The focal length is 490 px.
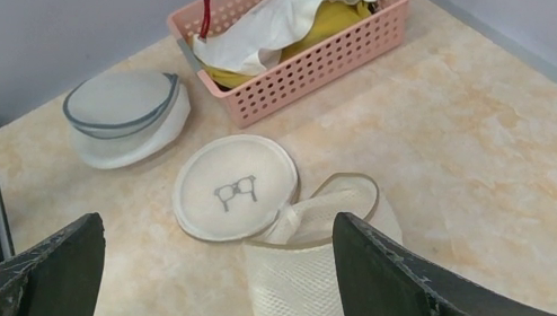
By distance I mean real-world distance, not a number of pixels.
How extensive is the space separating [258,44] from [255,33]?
0.05 metres

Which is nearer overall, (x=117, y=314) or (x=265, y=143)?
(x=117, y=314)

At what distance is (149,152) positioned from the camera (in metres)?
0.64

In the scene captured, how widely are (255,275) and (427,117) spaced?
0.31 m

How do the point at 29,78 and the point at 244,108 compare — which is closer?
the point at 244,108

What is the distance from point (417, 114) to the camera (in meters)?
0.64

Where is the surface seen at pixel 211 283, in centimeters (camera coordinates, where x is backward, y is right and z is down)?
(-55.4, -7.8, 14.4)

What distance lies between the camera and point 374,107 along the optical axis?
66.2 centimetres

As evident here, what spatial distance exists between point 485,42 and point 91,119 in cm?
55.1

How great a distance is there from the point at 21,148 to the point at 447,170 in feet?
2.03

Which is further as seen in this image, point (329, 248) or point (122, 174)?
point (122, 174)

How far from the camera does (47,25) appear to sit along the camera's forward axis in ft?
2.51

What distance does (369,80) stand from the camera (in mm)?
692

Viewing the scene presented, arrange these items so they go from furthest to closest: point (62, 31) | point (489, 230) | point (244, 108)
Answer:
point (62, 31) > point (244, 108) > point (489, 230)

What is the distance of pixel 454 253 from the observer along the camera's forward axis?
53.2 cm

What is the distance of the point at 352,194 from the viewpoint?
1.572 feet

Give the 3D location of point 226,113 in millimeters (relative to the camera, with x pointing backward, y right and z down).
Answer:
(-702, -77, -64)

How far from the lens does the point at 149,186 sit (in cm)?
64.9

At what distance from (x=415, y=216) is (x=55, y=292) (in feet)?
1.66

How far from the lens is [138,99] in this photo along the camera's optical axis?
668 millimetres

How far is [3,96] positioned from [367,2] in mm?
619

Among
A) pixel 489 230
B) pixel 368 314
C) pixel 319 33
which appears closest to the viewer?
pixel 368 314

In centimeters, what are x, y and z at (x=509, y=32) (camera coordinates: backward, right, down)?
(-70.3, 31.7, -17.4)
